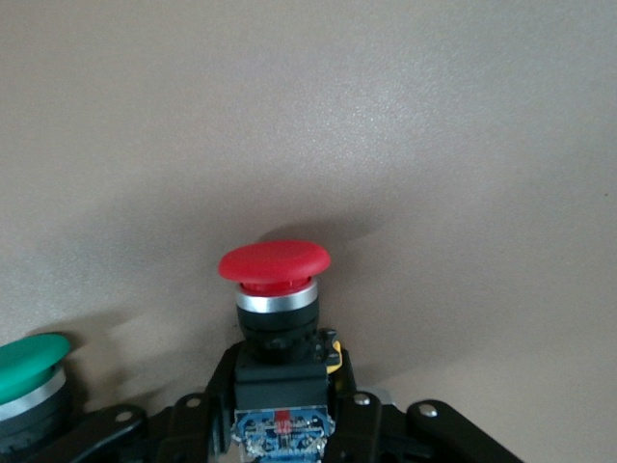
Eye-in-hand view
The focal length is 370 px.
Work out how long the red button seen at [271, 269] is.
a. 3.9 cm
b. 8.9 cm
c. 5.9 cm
a.
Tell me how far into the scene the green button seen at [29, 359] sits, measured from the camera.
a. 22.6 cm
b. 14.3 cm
b.
